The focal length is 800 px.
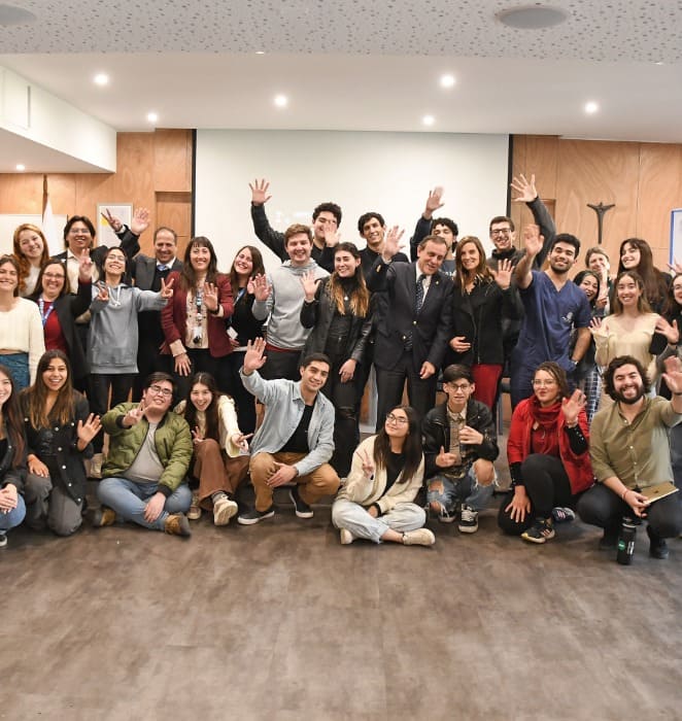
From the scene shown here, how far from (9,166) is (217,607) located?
726cm

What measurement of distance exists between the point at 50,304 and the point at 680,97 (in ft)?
18.5

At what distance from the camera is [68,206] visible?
9.12 m

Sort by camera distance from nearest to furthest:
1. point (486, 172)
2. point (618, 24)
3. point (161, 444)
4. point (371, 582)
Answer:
point (618, 24), point (371, 582), point (161, 444), point (486, 172)

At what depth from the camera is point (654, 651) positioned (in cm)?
279

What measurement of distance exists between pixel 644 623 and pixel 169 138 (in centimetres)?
752

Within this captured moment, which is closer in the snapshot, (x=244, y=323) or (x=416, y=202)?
(x=244, y=323)

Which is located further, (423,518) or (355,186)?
(355,186)

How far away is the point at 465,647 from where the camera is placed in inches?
110

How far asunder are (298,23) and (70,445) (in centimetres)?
237

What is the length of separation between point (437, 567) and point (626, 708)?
4.25 feet

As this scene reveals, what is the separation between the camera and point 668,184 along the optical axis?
9.09 metres

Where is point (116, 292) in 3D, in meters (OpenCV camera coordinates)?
(-1.31, -0.40, 4.64)

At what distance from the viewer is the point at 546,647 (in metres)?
2.81

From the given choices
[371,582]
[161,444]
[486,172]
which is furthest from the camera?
[486,172]

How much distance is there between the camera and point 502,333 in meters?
4.48

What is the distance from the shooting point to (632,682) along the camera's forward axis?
2.56 metres

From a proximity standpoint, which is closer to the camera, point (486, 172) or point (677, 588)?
point (677, 588)

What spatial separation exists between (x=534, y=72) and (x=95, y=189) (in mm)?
5153

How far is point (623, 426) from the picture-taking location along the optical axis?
3861mm

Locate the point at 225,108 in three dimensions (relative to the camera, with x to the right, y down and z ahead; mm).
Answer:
(-1139, -2475, 7816)

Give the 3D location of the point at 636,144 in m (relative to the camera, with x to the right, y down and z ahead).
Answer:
(3.35, -2.45, 9.02)

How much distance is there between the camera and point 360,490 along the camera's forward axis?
3996 mm
